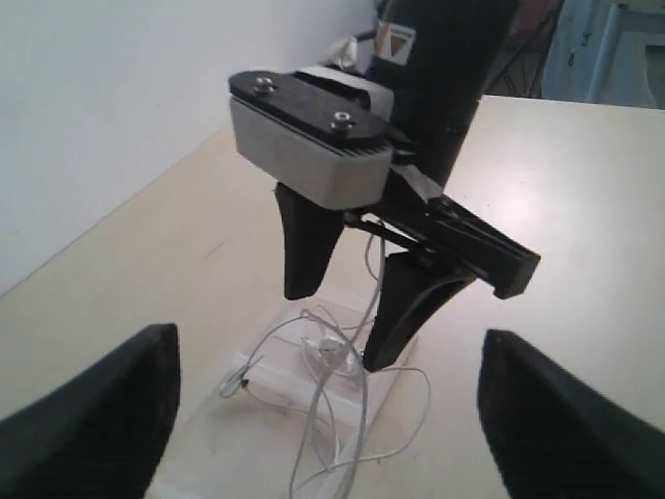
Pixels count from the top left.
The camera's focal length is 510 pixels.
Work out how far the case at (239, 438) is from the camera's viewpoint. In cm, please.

Looks like 32.3 centimetres.

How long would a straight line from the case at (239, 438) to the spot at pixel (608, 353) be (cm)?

26.1 centimetres or so.

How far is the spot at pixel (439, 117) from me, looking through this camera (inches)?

That's 7.6 inches.

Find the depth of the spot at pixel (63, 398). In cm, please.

Depth: 8.2 centimetres.

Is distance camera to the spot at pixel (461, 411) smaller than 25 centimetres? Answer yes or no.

No.

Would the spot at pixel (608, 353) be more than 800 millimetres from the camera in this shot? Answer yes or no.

No.

